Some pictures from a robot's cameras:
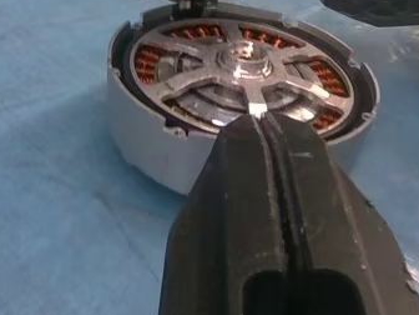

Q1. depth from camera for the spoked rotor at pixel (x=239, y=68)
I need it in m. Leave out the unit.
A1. 0.166

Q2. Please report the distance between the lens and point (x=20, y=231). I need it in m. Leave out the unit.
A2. 0.143

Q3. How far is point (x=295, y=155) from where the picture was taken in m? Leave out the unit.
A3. 0.077

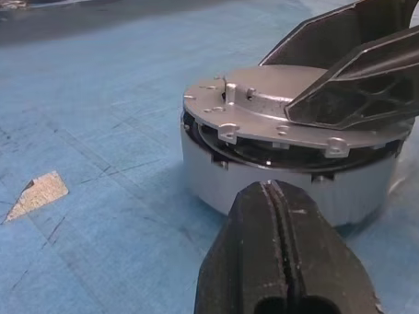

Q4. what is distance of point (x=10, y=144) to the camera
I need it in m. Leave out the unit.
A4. 0.218

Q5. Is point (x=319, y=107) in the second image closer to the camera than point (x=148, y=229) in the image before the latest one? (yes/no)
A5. yes

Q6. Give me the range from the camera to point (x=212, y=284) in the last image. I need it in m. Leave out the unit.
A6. 0.063

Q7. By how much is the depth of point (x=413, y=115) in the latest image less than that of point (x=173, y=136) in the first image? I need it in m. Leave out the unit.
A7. 0.025

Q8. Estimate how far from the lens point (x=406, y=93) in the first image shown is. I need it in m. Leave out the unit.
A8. 0.238

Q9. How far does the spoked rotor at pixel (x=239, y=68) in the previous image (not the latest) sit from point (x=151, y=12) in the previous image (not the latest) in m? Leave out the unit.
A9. 0.048

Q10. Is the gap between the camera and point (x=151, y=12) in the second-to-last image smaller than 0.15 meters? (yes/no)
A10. no

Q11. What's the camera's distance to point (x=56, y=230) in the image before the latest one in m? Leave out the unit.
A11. 0.146

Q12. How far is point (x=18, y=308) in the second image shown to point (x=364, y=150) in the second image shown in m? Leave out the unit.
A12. 0.126

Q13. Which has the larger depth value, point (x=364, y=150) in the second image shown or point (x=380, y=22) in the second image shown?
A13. point (x=380, y=22) in the second image shown

